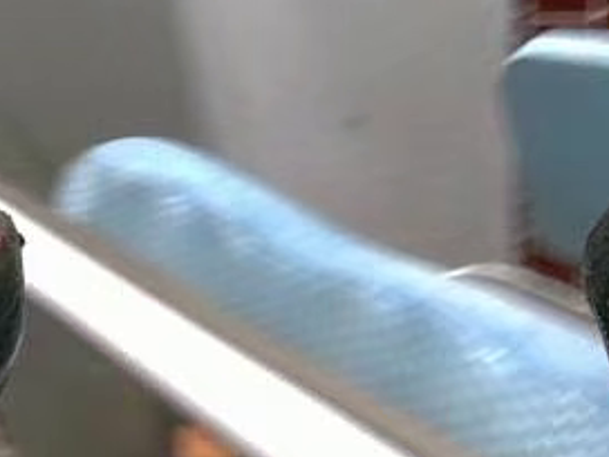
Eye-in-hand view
Which is further off, the spot at (330, 63) or the spot at (379, 420)? Tell me briefly.
Looks like the spot at (330, 63).
Of the spot at (368, 77) and the spot at (272, 393), which lies nearer to the camera? Tell me briefly.
Should be the spot at (272, 393).
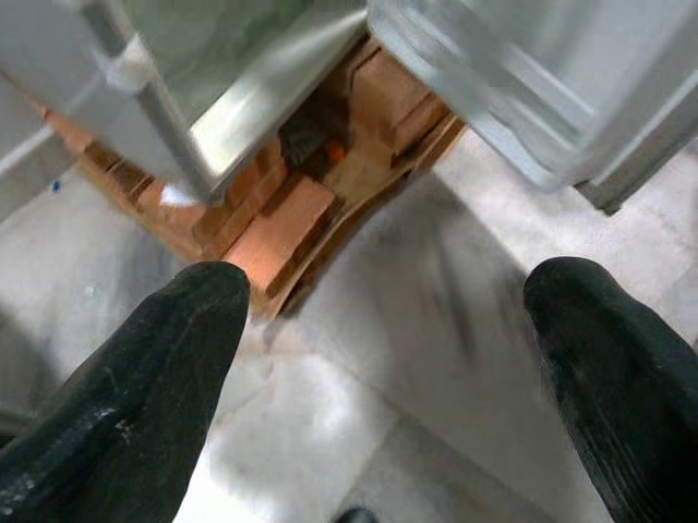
Which is further off, the spot at (113, 160) or the spot at (10, 170)? Tell me briefly.
Looks like the spot at (10, 170).
Of the spot at (298, 242) and the spot at (74, 15), which lies nearer to the camera? Tell me briefly.
Should be the spot at (74, 15).
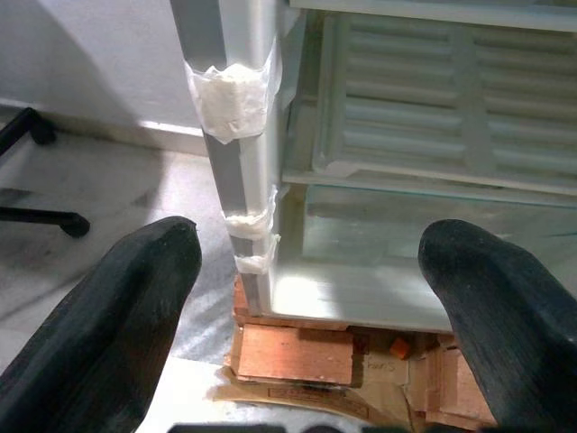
Which is further off, the spot at (437, 151) or the spot at (456, 247)? Tell me briefly.
Looks like the spot at (437, 151).
Of the spot at (557, 206) and the spot at (34, 115), which lies nearer to the camera? Tell me briefly.
Should be the spot at (557, 206).
